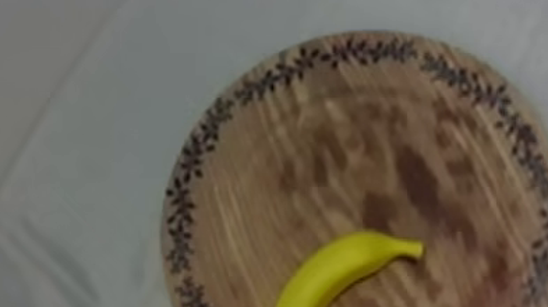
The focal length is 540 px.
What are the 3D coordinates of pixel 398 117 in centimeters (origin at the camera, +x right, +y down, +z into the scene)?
(10.4, -3.0, 44.5)

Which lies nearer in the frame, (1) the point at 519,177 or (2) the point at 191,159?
(1) the point at 519,177

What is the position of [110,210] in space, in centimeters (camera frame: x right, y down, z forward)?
(-15.9, 5.4, 50.8)

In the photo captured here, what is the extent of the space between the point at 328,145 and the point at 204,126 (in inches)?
4.68

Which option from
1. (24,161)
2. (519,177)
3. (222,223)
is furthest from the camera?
(24,161)

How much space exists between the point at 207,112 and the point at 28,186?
0.209 m

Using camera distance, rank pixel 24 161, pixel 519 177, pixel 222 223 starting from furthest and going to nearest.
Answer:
1. pixel 24 161
2. pixel 222 223
3. pixel 519 177

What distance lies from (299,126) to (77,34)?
0.251m

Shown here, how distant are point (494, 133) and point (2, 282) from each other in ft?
1.668

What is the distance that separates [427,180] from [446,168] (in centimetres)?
1.9

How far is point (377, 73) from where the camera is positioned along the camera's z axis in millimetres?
464

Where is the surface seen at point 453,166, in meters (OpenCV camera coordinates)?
(0.144, 0.009, 0.416)

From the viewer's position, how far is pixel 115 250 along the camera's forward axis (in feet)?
1.612

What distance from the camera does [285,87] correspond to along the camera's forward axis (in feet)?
1.603

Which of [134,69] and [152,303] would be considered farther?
[134,69]

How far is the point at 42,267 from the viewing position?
0.512 metres

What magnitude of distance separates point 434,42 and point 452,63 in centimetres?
2.6

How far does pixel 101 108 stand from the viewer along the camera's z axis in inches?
21.55

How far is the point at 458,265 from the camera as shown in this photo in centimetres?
39.2

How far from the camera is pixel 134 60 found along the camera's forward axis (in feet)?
1.815

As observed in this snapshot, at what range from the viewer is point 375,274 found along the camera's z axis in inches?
16.04

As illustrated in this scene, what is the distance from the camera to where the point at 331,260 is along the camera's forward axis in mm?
392
